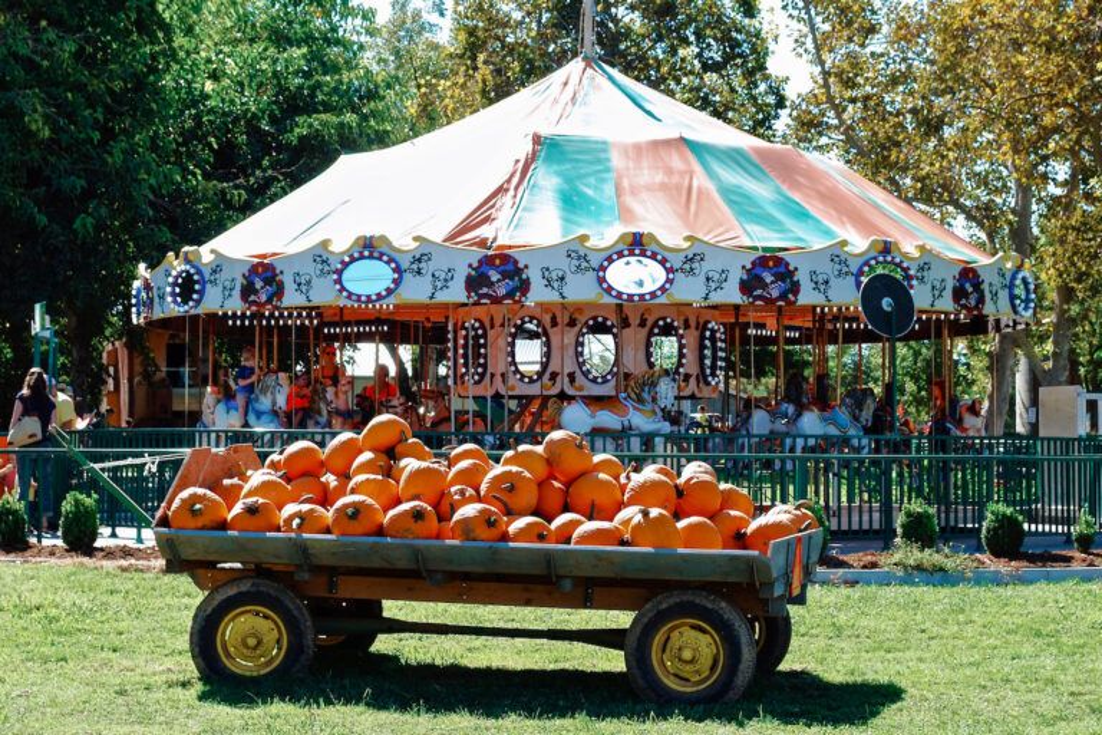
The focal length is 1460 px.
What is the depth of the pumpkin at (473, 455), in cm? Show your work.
Edge pixels: (448, 463), (492, 463)
Real span ≈ 27.5 cm
Apparent span = 492 − 448 = 44 px
Depth = focal length × real span ÷ apparent span = 1460 × 27.5 ÷ 44 = 912.5 cm
